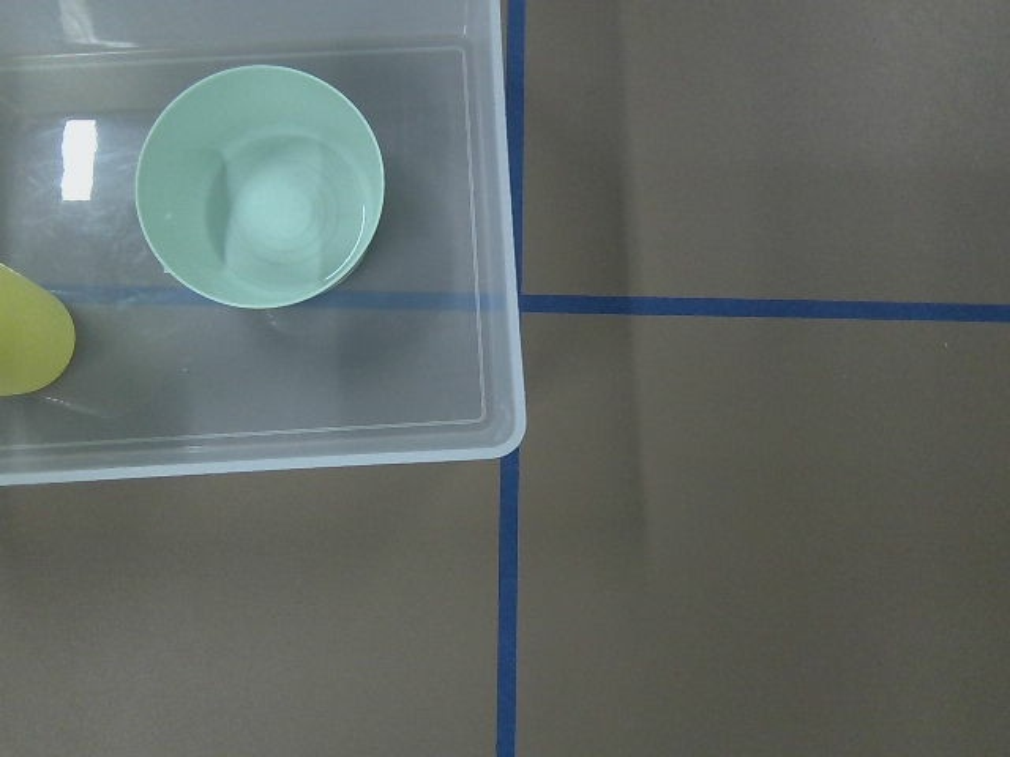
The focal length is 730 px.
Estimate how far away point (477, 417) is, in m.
0.393
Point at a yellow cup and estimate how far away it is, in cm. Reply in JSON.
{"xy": [37, 324], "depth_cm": 35.2}
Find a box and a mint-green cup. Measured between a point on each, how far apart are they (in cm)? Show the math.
Box: at (398, 366), depth ≈ 39.4 cm
Mint-green cup: at (261, 180), depth ≈ 39.9 cm
Offset in the image plane ≈ 12.6 cm
Depth offset = 39.9 - 39.4 = 0.5 cm
Distance = sqrt(offset in the image plane^2 + depth offset^2) = sqrt(12.6^2 + 0.5^2) = 12.6 cm
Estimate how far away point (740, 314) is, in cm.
40.2
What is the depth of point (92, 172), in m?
0.397
